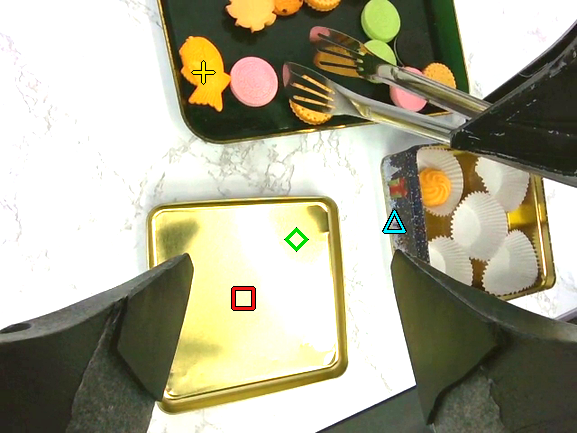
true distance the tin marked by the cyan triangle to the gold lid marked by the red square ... 171 mm.
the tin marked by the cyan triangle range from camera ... 366 mm.
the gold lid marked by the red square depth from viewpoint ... 321 mm.
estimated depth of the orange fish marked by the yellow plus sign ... 299 mm.
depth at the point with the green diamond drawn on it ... 339 mm.
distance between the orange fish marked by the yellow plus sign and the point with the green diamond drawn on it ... 170 mm.
